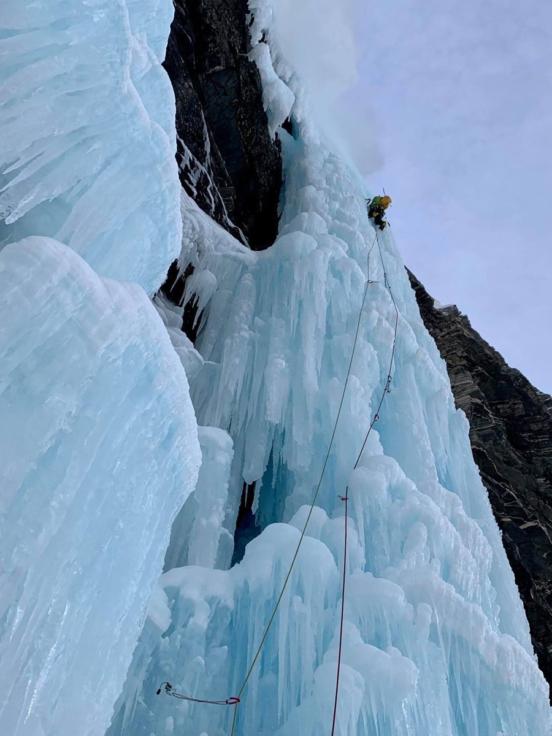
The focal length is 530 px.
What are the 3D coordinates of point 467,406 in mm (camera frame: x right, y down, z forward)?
(4082, 829, 11352)

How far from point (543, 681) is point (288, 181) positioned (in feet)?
27.2

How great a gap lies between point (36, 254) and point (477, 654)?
11.4 ft

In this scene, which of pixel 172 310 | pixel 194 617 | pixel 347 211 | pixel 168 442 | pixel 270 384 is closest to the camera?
pixel 168 442

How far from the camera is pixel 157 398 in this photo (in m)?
2.37

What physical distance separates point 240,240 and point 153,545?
6.78 metres

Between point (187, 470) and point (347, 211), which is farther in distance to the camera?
point (347, 211)

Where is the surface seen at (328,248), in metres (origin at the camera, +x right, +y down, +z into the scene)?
(0.66, -1.52, 6.73)

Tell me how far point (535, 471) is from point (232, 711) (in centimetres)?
1024

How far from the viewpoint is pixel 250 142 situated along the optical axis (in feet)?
29.2

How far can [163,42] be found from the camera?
3371 millimetres

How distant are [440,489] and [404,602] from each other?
1.66 meters

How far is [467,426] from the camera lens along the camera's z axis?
249 inches

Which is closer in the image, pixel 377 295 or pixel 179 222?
pixel 179 222

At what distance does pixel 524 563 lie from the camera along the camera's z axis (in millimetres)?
9078

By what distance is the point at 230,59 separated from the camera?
8219 millimetres

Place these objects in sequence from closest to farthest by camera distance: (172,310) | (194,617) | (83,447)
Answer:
(83,447) → (194,617) → (172,310)

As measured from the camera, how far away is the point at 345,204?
852cm

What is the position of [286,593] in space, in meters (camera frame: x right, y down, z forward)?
(0.06, 1.39, 3.30)

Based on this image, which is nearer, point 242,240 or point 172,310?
point 172,310

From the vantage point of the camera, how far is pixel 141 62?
2.70 m

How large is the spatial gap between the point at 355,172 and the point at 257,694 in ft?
31.0

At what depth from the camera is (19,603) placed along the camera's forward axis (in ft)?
5.21
